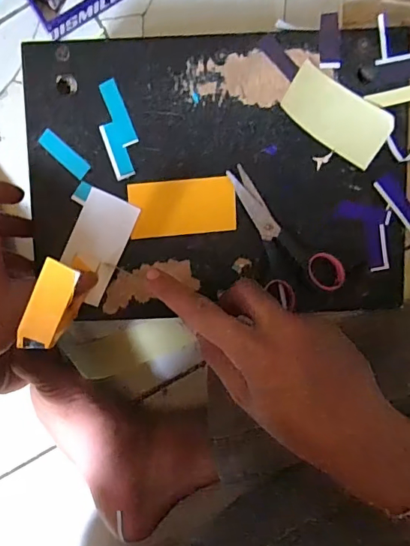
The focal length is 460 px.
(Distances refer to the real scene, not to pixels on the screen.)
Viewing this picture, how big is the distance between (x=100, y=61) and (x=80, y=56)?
0.014 m

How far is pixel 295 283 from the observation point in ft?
1.144

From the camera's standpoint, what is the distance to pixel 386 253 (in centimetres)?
36.6

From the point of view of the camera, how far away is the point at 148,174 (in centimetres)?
33.4

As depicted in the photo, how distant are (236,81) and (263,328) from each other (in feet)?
0.591

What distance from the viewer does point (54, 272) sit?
0.736ft

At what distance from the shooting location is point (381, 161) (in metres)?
0.358

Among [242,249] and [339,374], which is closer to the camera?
[339,374]

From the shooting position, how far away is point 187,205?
34.0 cm

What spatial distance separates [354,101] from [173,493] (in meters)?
0.371

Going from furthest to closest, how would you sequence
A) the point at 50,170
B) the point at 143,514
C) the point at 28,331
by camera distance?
the point at 143,514 → the point at 50,170 → the point at 28,331

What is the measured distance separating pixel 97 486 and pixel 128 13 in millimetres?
458

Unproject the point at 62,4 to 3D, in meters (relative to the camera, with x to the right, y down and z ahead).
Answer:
(-0.138, -0.257, 0.433)

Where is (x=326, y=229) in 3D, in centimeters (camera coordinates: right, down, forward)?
(8.5, -3.1, 35.5)

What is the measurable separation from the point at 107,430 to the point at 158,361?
0.095 metres

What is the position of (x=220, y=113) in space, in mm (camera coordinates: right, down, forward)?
(8, -114, 340)

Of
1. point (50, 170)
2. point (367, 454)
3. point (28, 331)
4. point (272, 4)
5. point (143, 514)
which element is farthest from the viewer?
point (272, 4)

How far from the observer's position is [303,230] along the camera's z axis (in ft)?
1.153

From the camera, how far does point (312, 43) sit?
1.142ft

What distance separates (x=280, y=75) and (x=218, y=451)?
0.325 meters

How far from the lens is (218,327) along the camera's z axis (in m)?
0.284

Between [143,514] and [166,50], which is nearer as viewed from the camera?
[166,50]

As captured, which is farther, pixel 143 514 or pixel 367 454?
pixel 143 514
